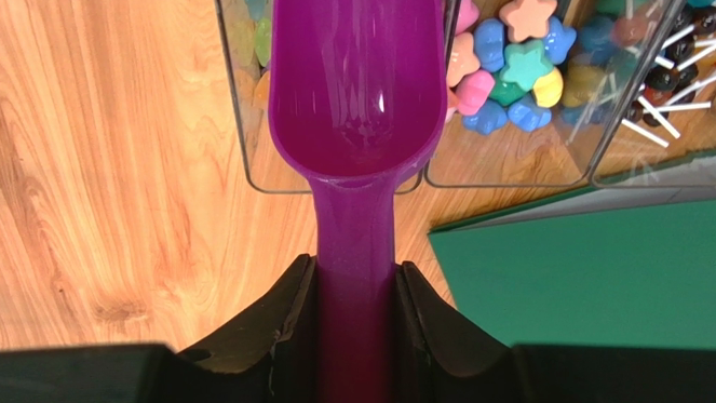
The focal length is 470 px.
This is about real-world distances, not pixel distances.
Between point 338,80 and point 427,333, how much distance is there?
0.229 feet

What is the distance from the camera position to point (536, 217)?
0.988 feet

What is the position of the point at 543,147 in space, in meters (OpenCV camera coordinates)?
(0.114, -0.033, 0.286)

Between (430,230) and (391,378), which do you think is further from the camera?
(430,230)

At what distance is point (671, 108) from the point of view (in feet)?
0.80

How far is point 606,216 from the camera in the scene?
287mm

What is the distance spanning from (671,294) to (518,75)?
21.7 cm

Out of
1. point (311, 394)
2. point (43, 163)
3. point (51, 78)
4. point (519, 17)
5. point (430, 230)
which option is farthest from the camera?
point (430, 230)

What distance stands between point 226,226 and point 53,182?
105 millimetres

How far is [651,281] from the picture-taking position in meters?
0.32

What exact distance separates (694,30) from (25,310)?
0.48 meters

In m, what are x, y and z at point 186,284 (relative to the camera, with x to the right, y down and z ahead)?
(-0.133, 0.065, 0.359)

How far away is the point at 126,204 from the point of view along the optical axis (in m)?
0.30

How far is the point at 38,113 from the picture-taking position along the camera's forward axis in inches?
9.75

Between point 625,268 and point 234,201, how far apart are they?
0.874 feet

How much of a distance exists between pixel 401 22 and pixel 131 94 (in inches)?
6.99

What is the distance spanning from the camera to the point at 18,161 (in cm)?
26.8

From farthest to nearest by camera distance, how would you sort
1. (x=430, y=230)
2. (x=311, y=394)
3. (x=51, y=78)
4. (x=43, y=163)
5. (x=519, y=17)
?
1. (x=430, y=230)
2. (x=43, y=163)
3. (x=51, y=78)
4. (x=519, y=17)
5. (x=311, y=394)

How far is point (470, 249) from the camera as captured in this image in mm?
331

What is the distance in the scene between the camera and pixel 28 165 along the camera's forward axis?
271 millimetres

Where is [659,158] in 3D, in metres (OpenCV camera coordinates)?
(0.191, -0.027, 0.291)

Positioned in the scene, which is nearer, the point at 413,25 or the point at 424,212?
the point at 413,25

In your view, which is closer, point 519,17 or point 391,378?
point 391,378
